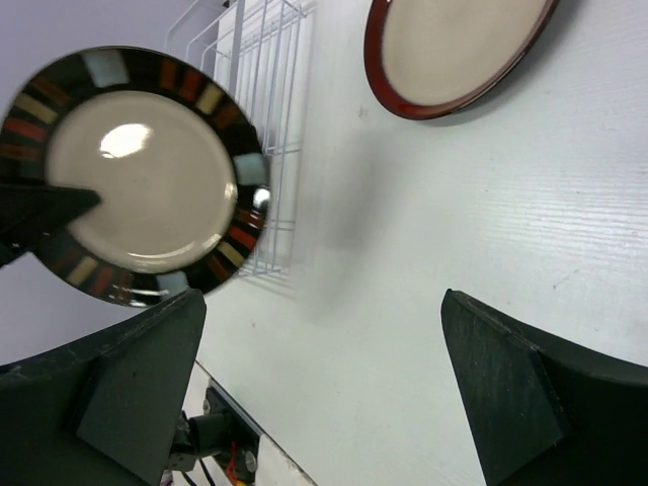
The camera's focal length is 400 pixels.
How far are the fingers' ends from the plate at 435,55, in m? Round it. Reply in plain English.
The straight-line distance between the gripper tips and the plate at 435,55 is 0.30 m.
